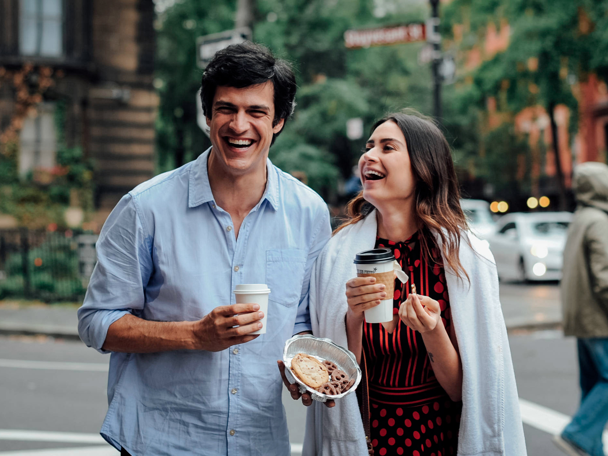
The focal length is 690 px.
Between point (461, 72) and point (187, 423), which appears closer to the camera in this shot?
point (187, 423)

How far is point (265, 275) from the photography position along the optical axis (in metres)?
2.50

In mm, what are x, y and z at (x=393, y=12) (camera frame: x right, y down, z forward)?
(3789, -9184, 29274)

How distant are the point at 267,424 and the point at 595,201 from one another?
3465 mm

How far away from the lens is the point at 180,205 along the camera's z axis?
2479 mm

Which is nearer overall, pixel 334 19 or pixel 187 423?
pixel 187 423

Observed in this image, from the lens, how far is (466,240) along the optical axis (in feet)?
8.99

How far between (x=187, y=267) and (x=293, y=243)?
1.42ft

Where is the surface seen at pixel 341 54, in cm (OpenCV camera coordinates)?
(144, -670, 2656)

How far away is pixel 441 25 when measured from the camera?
3042 cm

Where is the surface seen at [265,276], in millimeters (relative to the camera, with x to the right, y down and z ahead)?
(-138, 177, 2496)

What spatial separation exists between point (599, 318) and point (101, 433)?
12.0 feet

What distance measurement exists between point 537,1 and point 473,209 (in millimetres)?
8603

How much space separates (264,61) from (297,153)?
2075cm

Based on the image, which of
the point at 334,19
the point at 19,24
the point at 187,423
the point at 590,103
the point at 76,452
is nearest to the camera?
the point at 187,423

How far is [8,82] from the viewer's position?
1788cm

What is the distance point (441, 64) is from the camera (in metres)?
14.0

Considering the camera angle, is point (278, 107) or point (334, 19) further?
point (334, 19)

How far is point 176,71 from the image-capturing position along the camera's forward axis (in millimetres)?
26413

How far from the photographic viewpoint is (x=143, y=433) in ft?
7.79

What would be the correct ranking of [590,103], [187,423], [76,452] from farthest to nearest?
[590,103] → [76,452] → [187,423]

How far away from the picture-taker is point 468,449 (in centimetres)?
258

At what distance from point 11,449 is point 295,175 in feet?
22.9
